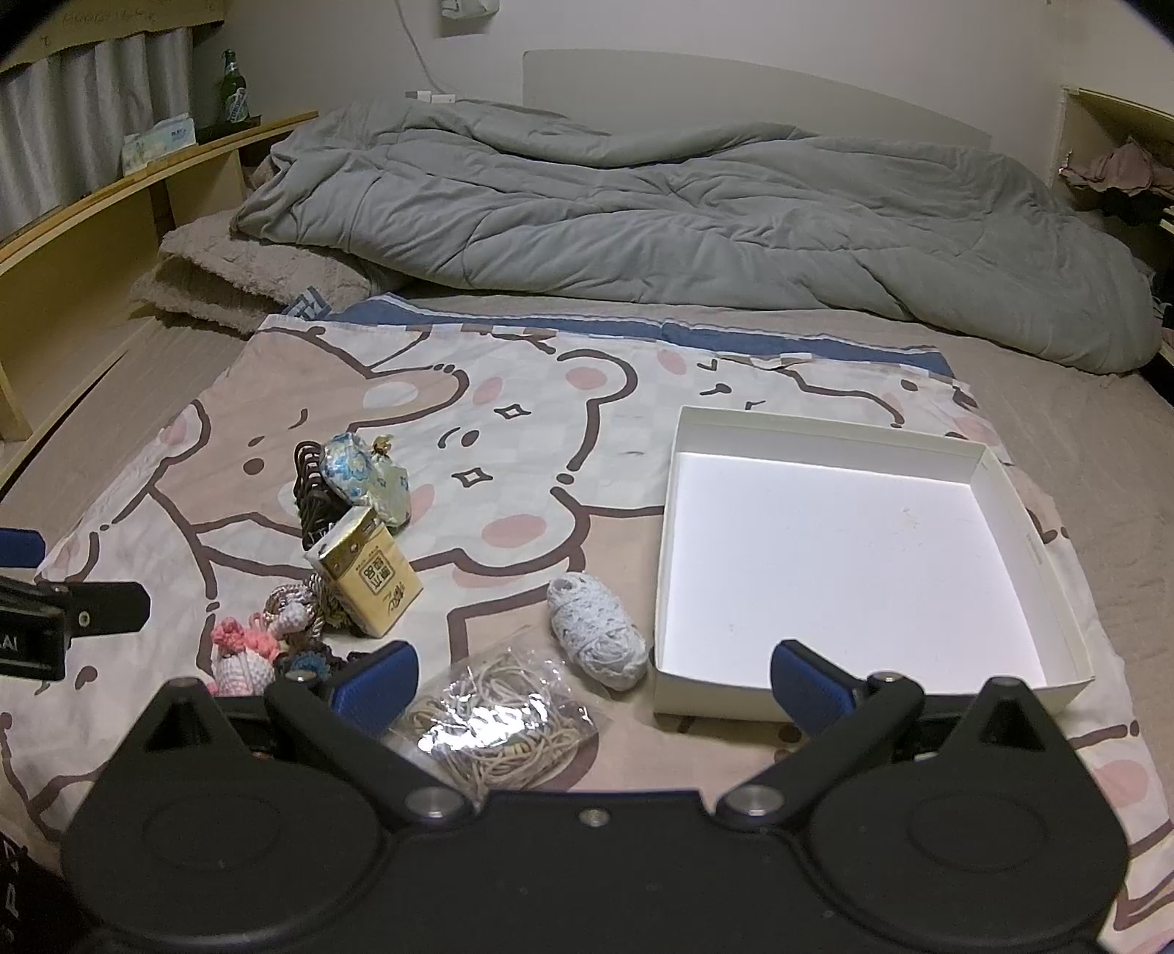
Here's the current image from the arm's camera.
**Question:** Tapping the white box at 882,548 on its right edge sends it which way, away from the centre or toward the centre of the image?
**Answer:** Toward the centre.

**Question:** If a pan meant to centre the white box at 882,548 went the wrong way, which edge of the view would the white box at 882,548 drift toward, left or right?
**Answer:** Right.

